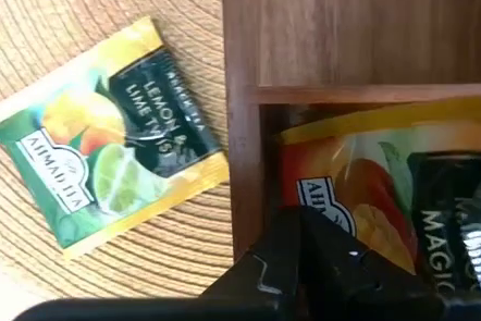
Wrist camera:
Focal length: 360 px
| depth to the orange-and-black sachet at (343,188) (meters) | 0.099 |
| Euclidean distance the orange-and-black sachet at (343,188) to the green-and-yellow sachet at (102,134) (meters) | 0.093 |
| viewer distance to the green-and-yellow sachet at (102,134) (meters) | 0.134 |
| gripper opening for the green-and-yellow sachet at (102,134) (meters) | 0.075 |
